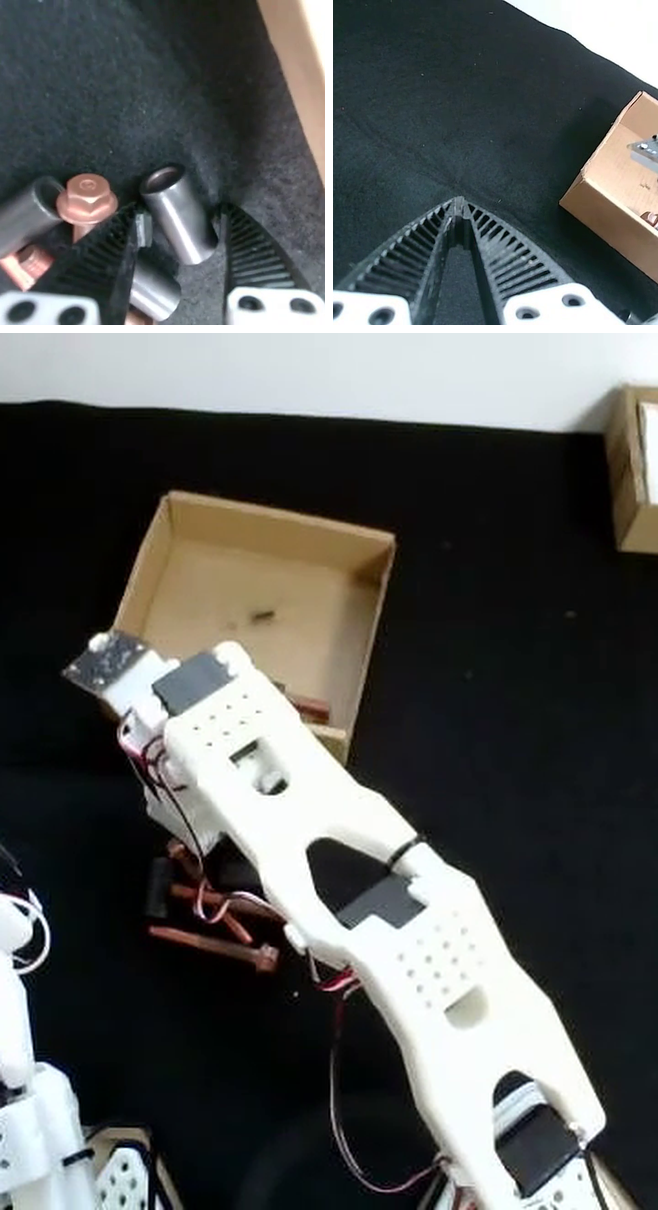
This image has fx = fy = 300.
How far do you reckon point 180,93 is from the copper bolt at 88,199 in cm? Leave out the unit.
5.1
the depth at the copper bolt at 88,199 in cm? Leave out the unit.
11.4
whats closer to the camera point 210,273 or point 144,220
point 144,220
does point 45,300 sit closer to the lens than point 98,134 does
Yes.
